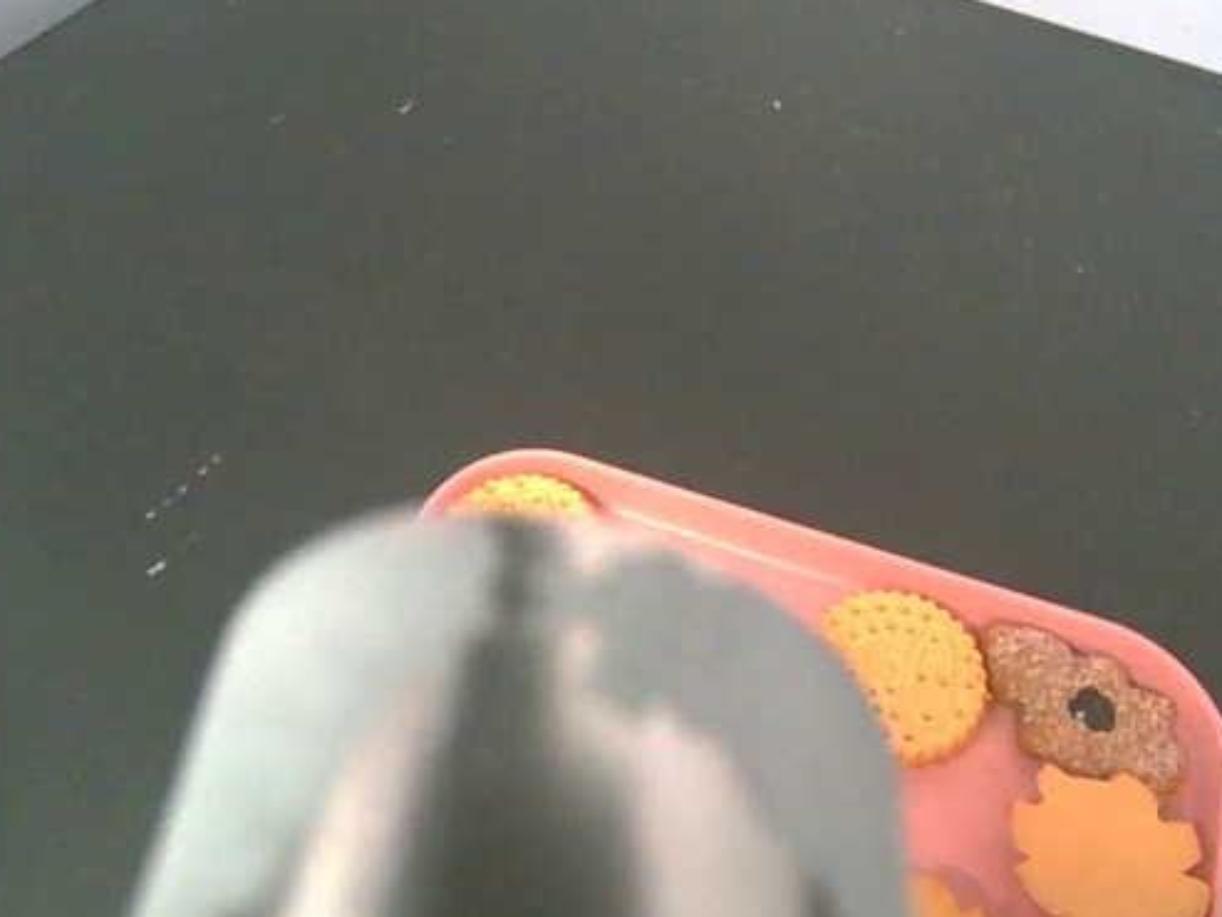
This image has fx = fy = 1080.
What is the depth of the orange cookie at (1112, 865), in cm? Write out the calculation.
Real size: about 3.5 cm
Endpoints: (1025, 856), (1185, 873)
Size in the image = sqrt((1185 - 1025)^2 + (873 - 856)^2) = 161 px
Depth = focal length * real size / size in the image = 1080 * 3.5 / 161 = 23.5 cm
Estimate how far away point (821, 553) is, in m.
0.300
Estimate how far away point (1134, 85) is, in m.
0.427
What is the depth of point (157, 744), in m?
0.289
